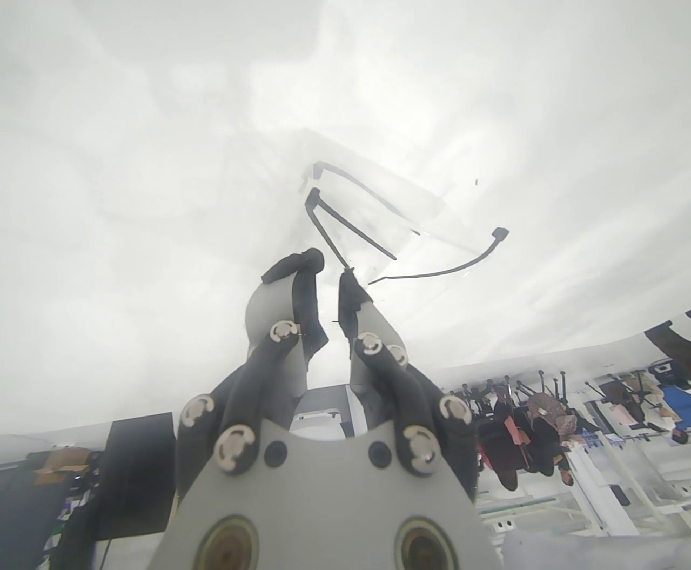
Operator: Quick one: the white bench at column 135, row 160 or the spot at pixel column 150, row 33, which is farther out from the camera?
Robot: the white bench at column 135, row 160
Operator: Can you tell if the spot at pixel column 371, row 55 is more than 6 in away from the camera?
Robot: nope
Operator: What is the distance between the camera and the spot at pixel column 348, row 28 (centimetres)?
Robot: about 8.0 cm
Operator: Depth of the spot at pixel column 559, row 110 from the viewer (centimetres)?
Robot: about 11.5 cm
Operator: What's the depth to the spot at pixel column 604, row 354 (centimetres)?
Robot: about 329.4 cm
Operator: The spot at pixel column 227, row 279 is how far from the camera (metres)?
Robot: about 0.159 m
